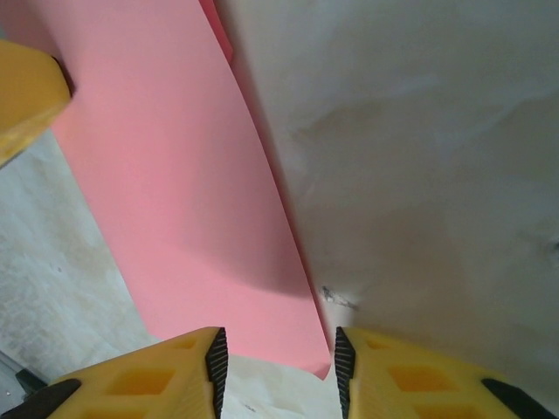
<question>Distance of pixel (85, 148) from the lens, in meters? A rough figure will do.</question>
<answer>0.13</answer>
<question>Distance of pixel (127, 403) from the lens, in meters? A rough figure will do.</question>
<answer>0.06</answer>
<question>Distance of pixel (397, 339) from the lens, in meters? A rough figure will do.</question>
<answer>0.09</answer>
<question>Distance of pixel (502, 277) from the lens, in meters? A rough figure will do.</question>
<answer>0.07</answer>
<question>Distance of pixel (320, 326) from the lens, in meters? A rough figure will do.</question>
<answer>0.10</answer>
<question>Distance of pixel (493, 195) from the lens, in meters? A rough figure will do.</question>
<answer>0.06</answer>
